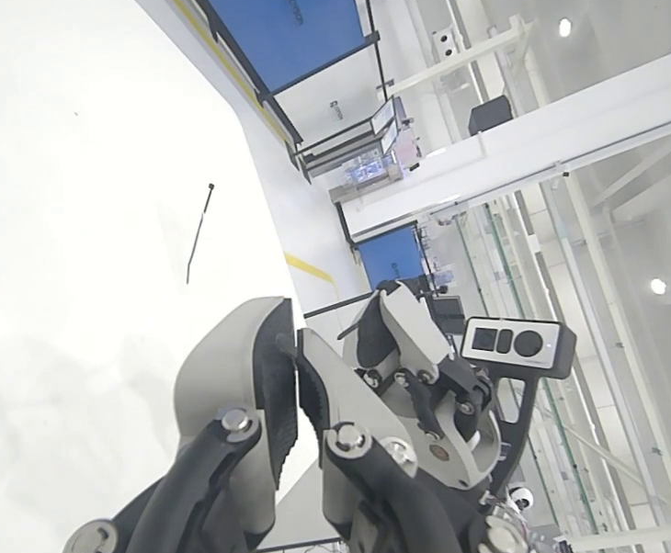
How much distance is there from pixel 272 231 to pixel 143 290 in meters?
0.395

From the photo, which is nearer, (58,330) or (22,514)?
(22,514)

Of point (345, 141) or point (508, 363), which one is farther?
point (345, 141)

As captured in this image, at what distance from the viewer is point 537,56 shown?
15.477 feet

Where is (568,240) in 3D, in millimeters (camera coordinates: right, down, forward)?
(2436, -355, 4733)

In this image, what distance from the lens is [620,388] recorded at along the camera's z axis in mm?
4526

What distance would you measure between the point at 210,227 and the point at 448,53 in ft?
16.728

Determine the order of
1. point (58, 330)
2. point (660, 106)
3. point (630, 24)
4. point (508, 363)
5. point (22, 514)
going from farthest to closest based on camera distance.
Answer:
point (630, 24)
point (660, 106)
point (508, 363)
point (58, 330)
point (22, 514)

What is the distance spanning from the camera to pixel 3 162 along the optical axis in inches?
9.19

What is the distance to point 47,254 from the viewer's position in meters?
0.240

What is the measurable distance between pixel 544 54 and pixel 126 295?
5277 millimetres

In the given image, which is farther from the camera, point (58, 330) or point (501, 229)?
point (501, 229)

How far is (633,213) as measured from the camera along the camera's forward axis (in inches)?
163.80

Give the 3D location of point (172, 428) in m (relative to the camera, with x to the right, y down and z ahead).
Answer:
(-0.121, 0.113, 0.287)

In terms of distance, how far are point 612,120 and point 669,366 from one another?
7.936ft

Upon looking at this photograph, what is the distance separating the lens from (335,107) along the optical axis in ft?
11.959

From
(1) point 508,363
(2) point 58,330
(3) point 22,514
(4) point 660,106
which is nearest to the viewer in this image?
(3) point 22,514

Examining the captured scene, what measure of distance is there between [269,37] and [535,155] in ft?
6.796

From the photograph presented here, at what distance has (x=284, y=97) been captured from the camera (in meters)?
3.316

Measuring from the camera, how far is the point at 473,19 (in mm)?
4976

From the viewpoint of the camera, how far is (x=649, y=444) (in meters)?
4.357

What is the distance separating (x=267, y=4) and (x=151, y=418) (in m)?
2.693

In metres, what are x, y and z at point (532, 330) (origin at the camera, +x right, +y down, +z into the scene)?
(0.131, 0.037, 0.289)
